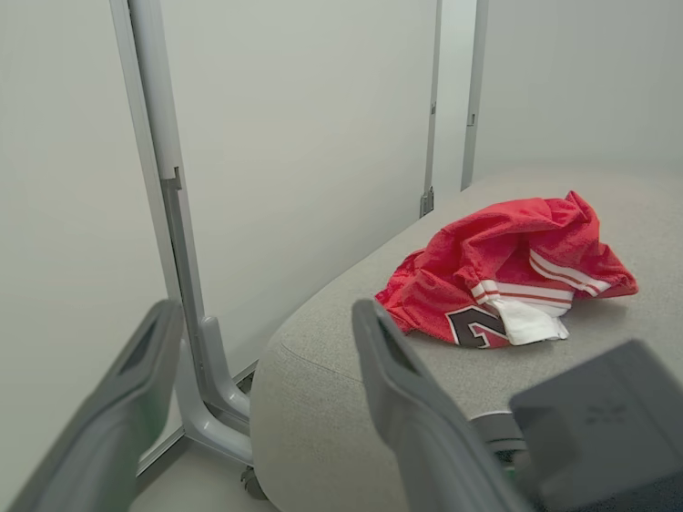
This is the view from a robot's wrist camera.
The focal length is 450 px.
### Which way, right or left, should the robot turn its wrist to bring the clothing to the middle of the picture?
Right.

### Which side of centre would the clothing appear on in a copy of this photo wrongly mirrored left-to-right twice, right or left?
Right.

